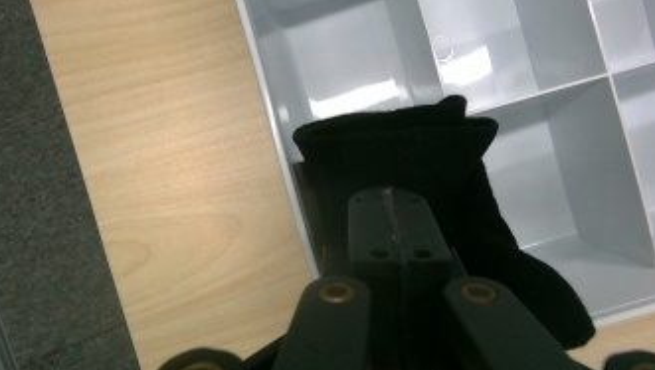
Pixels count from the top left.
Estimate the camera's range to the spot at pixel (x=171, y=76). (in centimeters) around 21.8 cm
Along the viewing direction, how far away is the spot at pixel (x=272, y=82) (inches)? around 5.9 in
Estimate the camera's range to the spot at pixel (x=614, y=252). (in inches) around 7.1 in
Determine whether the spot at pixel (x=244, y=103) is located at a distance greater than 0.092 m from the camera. yes
